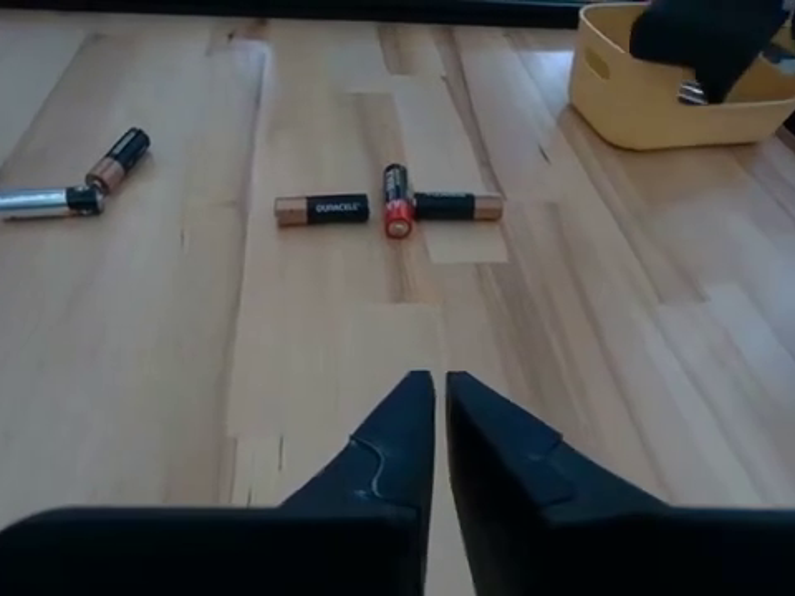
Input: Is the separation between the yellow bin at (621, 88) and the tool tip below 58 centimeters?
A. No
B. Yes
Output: B.
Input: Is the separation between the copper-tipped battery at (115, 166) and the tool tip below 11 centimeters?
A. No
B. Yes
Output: A.
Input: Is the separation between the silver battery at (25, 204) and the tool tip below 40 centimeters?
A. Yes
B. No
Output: A.
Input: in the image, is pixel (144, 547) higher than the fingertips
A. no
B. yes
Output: A.
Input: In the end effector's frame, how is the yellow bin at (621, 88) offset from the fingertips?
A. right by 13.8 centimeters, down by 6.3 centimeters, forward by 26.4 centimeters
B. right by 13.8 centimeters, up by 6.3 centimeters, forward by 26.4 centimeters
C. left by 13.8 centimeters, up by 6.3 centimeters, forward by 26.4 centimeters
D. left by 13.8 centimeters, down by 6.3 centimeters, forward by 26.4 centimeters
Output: B.
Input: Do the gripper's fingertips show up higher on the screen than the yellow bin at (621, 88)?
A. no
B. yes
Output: A.
